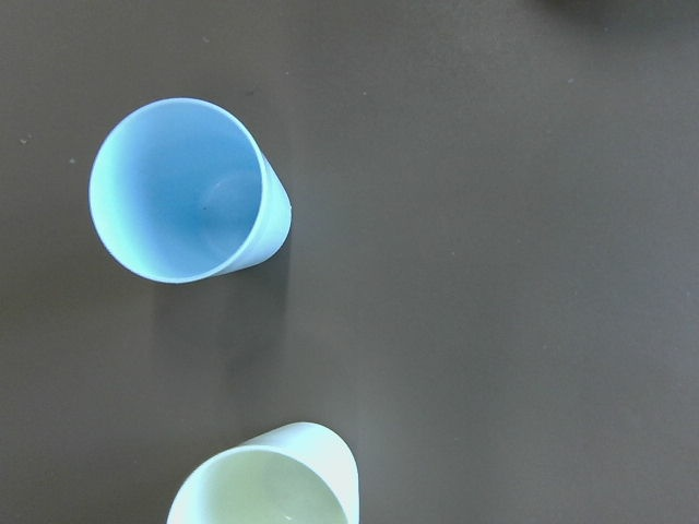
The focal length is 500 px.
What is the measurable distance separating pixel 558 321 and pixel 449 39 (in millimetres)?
163

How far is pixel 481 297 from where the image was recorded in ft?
0.875

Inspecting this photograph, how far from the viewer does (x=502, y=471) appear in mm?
259

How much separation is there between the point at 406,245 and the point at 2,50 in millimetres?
282

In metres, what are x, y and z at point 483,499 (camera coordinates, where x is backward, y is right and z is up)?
(-0.260, 0.068, -0.123)

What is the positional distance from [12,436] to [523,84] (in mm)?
355

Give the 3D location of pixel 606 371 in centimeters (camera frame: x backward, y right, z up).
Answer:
(-25.6, 13.0, -5.6)

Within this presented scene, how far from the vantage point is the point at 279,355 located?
0.279 m

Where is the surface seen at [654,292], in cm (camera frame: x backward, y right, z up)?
(-25.5, 15.4, -1.6)

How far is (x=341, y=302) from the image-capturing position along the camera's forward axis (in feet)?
0.907

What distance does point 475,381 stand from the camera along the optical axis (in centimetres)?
26.4

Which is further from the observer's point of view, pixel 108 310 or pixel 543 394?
pixel 108 310

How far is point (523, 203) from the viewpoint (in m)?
0.267

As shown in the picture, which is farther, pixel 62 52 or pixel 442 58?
pixel 62 52

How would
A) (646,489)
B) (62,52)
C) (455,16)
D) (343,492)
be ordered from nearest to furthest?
(343,492)
(646,489)
(455,16)
(62,52)

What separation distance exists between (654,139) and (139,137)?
0.253 meters

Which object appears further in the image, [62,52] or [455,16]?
[62,52]

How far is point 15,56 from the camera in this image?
1.033ft

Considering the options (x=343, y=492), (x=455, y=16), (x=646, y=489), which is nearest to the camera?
(x=343, y=492)

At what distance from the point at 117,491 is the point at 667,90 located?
371mm

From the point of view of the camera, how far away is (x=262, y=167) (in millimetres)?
202

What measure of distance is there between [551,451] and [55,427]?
27.7 centimetres

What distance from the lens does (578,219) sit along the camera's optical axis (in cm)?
26.2
